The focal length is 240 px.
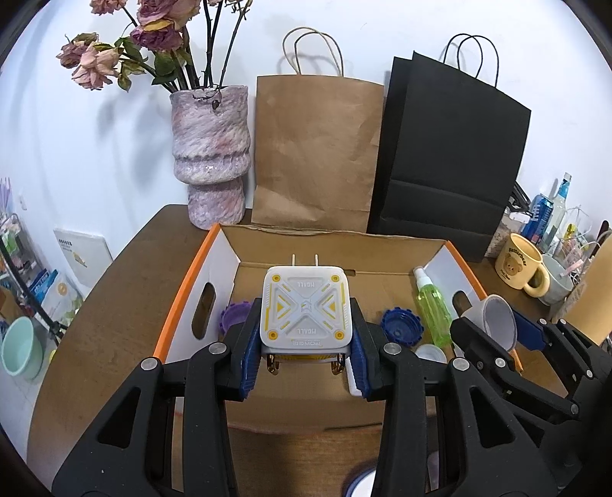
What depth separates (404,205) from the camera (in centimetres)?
33.9

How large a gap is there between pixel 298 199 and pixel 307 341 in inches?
12.73

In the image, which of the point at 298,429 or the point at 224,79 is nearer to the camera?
the point at 298,429

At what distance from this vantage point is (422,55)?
0.703ft

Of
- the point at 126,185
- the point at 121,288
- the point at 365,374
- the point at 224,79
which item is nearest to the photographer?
the point at 365,374

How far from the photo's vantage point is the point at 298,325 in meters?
0.09

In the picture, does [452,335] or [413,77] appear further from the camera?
[413,77]

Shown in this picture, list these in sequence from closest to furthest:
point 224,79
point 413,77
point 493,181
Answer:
1. point 413,77
2. point 493,181
3. point 224,79

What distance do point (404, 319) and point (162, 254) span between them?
363 mm

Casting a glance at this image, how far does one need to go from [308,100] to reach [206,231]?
27.7 centimetres

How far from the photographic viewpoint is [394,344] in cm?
7.8

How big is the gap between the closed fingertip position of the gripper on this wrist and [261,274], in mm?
193

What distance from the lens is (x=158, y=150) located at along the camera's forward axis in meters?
0.41

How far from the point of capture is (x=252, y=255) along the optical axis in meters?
0.32

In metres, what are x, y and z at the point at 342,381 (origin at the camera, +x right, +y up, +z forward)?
(0.038, -0.137, 0.201)

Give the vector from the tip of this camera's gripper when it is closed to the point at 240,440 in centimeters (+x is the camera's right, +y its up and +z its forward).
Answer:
(-5.5, -13.7, 1.5)

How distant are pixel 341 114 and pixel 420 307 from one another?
0.30 meters

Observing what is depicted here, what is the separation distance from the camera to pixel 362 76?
0.32m

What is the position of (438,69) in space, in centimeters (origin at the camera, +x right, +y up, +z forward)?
(18.8, 24.2, 22.0)

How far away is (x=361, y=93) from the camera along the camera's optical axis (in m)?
0.30

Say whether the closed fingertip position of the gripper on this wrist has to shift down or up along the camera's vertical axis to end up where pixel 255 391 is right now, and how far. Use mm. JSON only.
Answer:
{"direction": "down", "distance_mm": 106}

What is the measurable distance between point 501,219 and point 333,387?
1.350 ft

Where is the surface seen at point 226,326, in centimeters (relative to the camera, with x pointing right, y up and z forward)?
(-8.0, -8.6, 22.2)

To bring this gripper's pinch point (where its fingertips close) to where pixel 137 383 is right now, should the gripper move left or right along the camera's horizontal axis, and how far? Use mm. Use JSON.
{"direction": "left", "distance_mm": 53}

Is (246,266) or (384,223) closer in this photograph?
(246,266)

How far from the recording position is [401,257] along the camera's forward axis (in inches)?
12.59

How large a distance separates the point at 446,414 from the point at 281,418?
169 millimetres
